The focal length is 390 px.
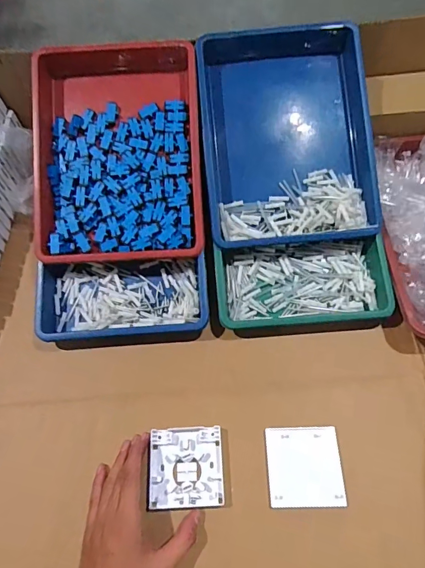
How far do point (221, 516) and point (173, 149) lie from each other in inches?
19.37

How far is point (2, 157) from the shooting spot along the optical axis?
0.639 m

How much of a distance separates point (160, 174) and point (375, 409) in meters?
0.439

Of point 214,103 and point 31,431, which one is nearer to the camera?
point 31,431

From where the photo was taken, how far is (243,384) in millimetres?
517

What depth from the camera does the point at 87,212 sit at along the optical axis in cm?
57.9

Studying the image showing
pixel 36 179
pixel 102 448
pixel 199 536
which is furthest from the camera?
pixel 36 179

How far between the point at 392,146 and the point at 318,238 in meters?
0.216

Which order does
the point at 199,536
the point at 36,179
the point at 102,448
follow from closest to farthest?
the point at 199,536, the point at 102,448, the point at 36,179

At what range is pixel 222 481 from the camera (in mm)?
463

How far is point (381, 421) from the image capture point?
1.638 feet

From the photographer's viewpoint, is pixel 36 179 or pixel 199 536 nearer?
pixel 199 536

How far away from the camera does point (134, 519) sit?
40.6 centimetres

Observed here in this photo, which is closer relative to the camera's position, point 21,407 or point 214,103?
point 21,407

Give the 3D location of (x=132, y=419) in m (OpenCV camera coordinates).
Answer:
(-0.103, 0.173, 0.506)

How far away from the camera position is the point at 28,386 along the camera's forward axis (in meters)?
0.539

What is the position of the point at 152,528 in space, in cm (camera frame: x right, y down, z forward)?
(-6.8, 27.7, 44.8)

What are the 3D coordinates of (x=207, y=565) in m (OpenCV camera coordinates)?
(-0.005, 0.305, 0.429)

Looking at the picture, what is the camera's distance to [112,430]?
1.659 feet

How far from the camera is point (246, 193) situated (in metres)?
0.590

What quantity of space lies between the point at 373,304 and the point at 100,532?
440mm

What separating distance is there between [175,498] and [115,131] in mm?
509

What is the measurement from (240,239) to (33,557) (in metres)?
0.473
